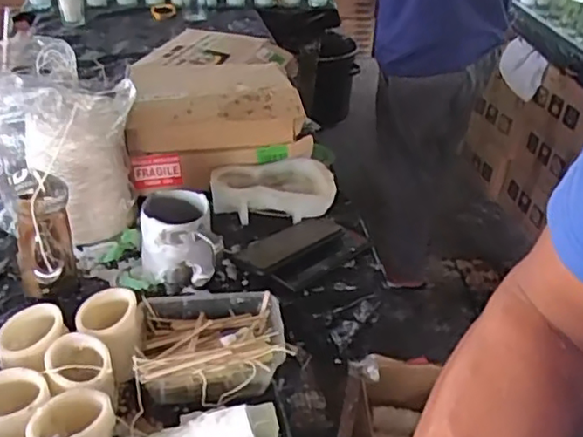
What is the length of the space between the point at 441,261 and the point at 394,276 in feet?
0.667

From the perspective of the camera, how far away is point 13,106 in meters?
0.716

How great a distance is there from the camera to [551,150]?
6.497ft

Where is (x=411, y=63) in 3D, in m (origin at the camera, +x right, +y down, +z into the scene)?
(0.281, -0.365, 1.451)

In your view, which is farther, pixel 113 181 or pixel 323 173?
pixel 323 173

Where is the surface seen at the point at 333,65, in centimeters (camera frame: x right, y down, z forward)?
(16.2, -59.0, 237.7)

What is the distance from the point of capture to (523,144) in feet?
6.949

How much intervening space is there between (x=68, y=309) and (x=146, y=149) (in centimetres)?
26.2

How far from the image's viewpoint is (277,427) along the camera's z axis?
0.657 metres

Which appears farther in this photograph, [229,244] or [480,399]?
[229,244]

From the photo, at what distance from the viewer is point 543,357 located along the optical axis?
395 mm

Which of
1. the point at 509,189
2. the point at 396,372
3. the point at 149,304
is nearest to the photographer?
the point at 149,304

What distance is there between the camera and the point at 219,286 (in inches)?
31.10

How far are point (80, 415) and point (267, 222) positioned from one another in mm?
393

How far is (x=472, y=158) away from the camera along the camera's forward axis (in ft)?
7.532

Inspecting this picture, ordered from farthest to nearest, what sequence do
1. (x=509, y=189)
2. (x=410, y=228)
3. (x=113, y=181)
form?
(x=509, y=189), (x=410, y=228), (x=113, y=181)

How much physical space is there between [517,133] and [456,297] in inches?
24.19

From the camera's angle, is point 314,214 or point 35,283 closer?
point 35,283

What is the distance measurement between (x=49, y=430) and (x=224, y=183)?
1.374ft

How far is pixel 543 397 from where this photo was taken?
390 mm

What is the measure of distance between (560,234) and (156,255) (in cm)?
49.5

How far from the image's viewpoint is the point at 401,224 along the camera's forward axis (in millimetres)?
1927

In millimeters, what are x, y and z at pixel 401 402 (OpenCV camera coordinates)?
(250, 419, 1452)
